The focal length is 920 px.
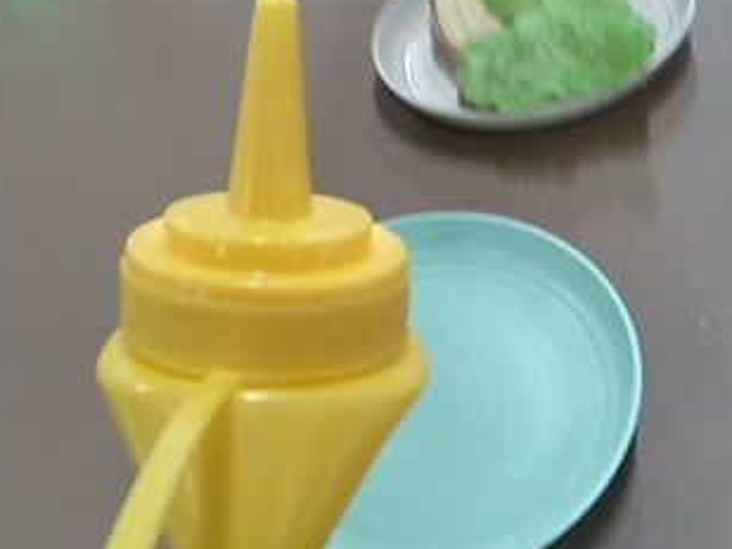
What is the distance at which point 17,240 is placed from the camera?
596mm

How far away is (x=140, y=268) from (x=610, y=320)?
31.6cm

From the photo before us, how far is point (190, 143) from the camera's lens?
0.618 meters

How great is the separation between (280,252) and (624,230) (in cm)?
37.5

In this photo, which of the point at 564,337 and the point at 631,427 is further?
the point at 564,337

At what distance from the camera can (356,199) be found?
538 millimetres

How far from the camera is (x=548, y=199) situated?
0.498m

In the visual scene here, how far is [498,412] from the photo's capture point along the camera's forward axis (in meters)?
0.408

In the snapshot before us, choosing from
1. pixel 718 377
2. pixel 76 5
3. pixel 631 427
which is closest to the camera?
pixel 631 427

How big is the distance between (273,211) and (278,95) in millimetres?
16

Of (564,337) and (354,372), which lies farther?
(564,337)

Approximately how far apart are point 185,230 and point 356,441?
0.037 meters

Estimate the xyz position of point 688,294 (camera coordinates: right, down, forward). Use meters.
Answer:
(0.150, 0.009, 0.433)

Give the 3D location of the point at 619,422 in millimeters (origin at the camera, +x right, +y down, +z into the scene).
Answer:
(101, 59, 374)

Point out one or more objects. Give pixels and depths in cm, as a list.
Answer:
- bottle (264, 351): 12.0 cm

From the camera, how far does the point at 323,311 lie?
0.398 feet

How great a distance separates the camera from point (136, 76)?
2.281ft

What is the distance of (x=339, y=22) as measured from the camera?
671mm
